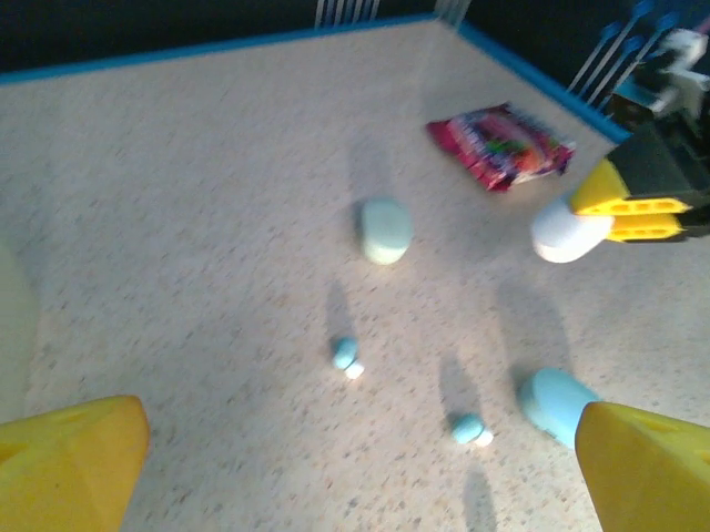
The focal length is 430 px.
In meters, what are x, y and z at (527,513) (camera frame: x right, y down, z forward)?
(0.106, 0.152, 0.262)

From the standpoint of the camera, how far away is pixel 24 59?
0.411 metres

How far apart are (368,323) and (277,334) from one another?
0.220 feet

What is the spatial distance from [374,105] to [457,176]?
13.4 cm

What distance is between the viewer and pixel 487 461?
0.276 metres

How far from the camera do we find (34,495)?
0.203 ft

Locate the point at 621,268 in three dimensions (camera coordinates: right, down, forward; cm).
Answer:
(26.7, 0.3, 42.9)

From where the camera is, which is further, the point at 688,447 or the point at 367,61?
the point at 367,61

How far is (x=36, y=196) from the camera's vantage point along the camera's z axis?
1.039 ft

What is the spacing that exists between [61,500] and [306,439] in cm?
20.4

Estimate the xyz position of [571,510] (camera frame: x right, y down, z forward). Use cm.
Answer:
(13.7, 15.5, 27.0)

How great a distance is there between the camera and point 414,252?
0.374 m

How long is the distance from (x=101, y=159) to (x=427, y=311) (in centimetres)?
29.4

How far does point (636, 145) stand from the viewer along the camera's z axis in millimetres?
279

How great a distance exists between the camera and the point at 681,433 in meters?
0.071

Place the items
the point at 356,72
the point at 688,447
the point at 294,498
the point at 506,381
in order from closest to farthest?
the point at 688,447 < the point at 294,498 < the point at 506,381 < the point at 356,72

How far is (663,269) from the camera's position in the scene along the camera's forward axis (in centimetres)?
44.4

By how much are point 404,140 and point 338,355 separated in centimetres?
28.0

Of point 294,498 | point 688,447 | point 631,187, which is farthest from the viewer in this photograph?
point 631,187

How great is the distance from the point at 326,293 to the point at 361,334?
4.1 centimetres

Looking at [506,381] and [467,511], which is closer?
[467,511]

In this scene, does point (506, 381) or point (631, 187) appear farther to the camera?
point (506, 381)

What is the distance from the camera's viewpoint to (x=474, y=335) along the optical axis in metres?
0.336
